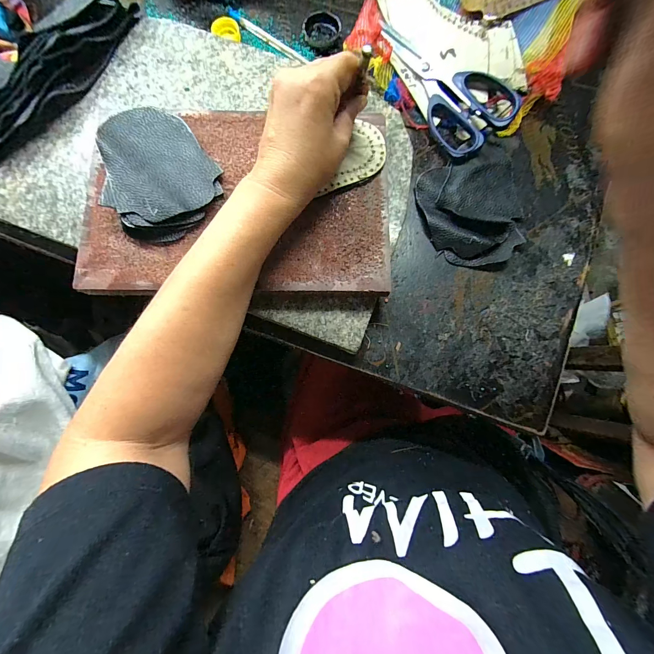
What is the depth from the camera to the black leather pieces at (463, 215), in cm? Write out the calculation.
Opposite edges: (450, 164), (484, 269)
Physical size parallel to the image plane ≈ 11.5 cm
Size in pixels = √((484 − 450)² + (269 − 164)²) = 110 px
Focal length ≈ 310 px
Depth = focal length × physical size / size in pixels = 310 × 11.5 / 110 = 32.4 cm
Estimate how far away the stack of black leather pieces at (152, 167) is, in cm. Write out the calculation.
Opposite edges: (158, 108), (158, 244)
Physical size parallel to the image plane ≈ 12.1 cm
Size in pixels = 244 − 108 = 136 px
Depth = focal length × physical size / size in pixels = 310 × 12.1 / 136 = 27.6 cm
